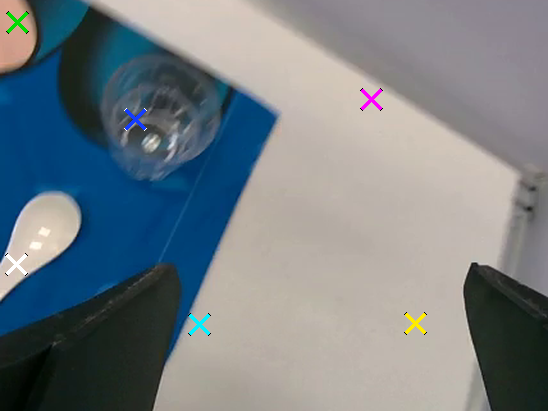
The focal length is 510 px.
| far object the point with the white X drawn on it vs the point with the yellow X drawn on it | The point with the yellow X drawn on it |
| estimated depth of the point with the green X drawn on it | 450 millimetres |
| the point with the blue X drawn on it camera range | 463 millimetres |
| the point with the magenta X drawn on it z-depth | 566 millimetres |
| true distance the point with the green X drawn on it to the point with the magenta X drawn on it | 353 millimetres |
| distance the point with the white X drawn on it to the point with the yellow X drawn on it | 376 millimetres |
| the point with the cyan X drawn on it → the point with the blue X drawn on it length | 191 millimetres |
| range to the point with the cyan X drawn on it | 448 millimetres |
